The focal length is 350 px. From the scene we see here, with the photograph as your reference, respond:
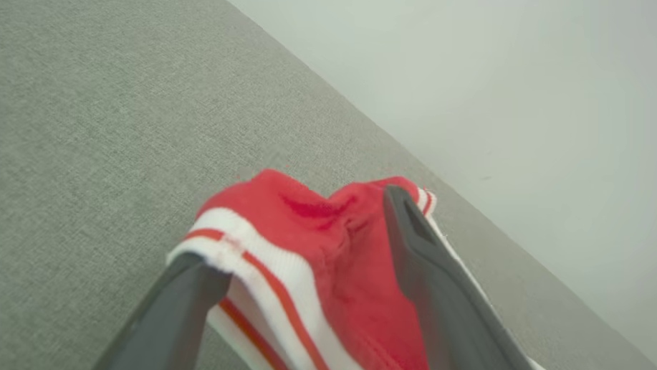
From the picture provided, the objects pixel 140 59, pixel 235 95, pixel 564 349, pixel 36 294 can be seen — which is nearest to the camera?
pixel 36 294

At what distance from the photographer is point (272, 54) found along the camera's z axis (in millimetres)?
375

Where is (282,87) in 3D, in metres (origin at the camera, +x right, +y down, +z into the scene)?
(-0.043, -0.092, 0.327)

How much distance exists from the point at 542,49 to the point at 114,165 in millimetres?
582

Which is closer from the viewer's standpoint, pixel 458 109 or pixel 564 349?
pixel 564 349

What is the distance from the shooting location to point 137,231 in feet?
0.517

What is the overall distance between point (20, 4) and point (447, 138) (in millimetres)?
569

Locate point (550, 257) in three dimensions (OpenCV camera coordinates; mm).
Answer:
(426, 138, 672)

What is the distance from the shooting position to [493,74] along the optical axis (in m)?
0.546

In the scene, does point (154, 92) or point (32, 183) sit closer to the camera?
point (32, 183)

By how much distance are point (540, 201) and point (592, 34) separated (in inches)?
10.80

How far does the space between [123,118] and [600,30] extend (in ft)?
2.016

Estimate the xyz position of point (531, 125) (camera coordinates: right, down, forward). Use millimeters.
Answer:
(328, -97, 570)

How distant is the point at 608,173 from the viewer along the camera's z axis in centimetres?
58.1

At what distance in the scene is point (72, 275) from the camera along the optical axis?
5.22 inches

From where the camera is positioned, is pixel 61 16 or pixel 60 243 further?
pixel 61 16

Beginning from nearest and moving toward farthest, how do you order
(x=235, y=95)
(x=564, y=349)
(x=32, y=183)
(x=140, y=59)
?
(x=32, y=183) < (x=140, y=59) < (x=235, y=95) < (x=564, y=349)

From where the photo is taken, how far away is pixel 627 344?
49.4 cm

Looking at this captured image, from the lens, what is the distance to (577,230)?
0.637 m

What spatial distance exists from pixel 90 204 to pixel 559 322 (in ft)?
1.451

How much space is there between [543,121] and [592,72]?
0.093 m

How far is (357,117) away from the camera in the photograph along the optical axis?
39.2cm

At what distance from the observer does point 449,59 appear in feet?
1.801
